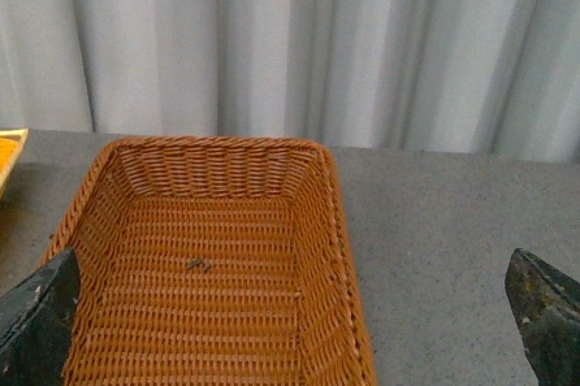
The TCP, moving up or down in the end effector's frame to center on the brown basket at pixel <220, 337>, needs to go 26.5 cm down.
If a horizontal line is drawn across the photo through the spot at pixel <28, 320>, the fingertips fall above it.
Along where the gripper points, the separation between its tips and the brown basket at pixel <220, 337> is 20.1 cm.
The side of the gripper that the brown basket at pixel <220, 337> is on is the left.
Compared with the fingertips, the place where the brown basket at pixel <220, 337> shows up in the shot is lower.
